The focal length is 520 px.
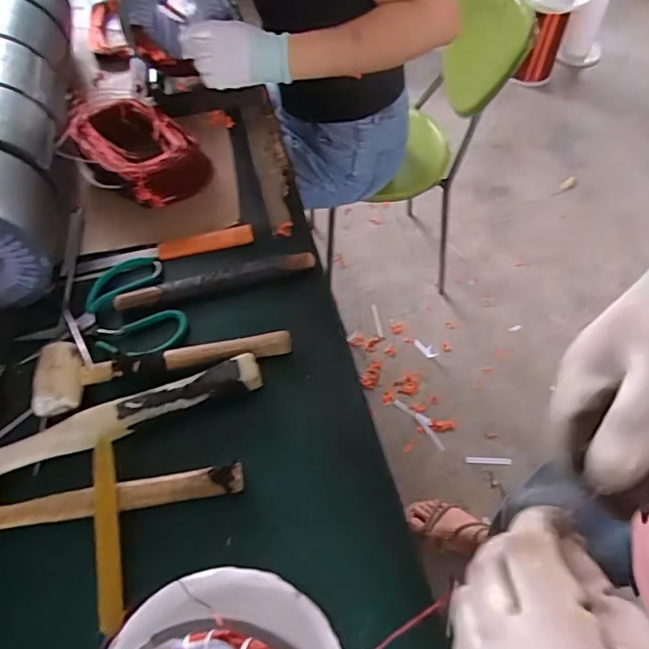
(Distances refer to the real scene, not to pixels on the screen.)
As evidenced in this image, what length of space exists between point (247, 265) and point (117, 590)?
13.88 inches

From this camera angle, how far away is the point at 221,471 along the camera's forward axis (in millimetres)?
483

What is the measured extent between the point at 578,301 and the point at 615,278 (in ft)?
0.515

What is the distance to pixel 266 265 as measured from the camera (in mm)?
612

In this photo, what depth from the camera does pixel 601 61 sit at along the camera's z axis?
234.7 centimetres

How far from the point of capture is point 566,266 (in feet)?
5.354

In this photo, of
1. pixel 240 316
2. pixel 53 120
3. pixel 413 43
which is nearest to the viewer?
pixel 240 316

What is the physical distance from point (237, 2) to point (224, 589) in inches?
40.15

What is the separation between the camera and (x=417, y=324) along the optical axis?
4.945ft

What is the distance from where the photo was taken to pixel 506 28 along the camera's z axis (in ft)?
3.692

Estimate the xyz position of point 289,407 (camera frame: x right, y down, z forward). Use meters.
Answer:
(-0.036, 0.087, 0.545)

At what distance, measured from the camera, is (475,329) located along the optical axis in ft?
4.934

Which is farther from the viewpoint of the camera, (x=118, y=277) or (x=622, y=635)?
(x=118, y=277)

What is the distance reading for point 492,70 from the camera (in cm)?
113.5

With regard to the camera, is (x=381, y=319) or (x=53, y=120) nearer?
(x=53, y=120)

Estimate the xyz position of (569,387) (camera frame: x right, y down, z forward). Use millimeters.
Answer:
(122, 32, 261)

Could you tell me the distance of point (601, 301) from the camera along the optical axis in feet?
5.043

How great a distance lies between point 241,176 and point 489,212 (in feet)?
4.174

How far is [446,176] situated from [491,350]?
1.665ft

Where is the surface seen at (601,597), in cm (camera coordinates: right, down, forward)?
(11.2, 11.0, 21.1)

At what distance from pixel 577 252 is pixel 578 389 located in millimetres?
1585

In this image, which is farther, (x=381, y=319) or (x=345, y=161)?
(x=381, y=319)

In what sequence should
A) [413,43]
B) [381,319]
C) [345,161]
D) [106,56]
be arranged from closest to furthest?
[413,43]
[106,56]
[345,161]
[381,319]
